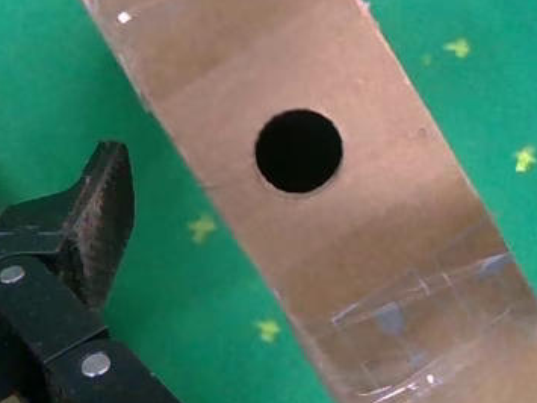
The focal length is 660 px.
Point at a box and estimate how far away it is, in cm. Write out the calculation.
Position in the image: (232, 11)
Edge pixels: (193, 174), (390, 50)
Span in the image = √((390 - 193)² + (174 - 50)²) = 233 px
Real span ≈ 5.0 cm
Depth = focal length × real span / span in the image = 660 × 5.0 / 233 = 14.2 cm
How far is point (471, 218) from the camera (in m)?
0.148
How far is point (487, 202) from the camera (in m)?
0.422
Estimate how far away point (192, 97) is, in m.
0.140
